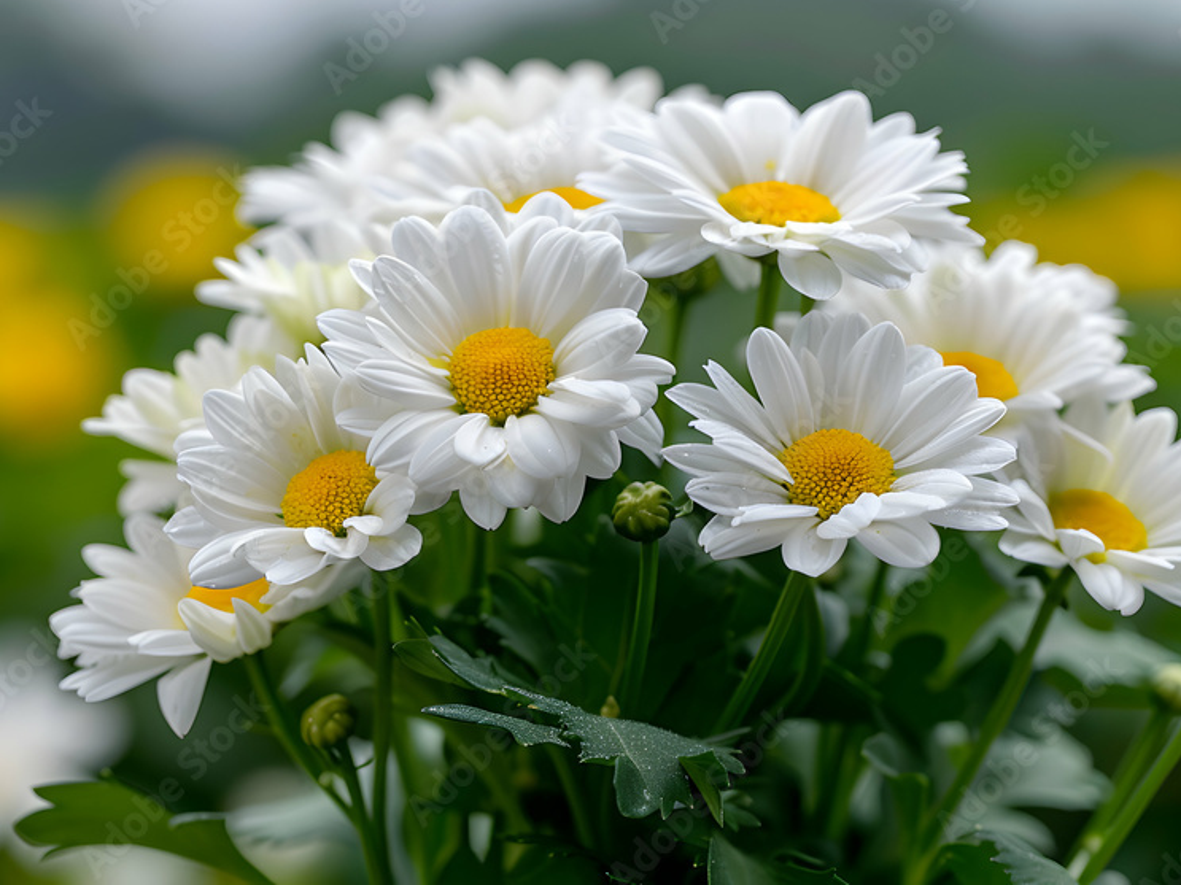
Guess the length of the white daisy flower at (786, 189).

Approx. 5.5 centimetres

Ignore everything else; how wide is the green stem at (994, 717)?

Approx. 0.3 centimetres

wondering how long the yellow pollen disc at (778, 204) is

Approx. 1.7 centimetres

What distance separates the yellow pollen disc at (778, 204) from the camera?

Approx. 24.3 centimetres

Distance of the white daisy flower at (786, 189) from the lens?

Approx. 24.6 centimetres

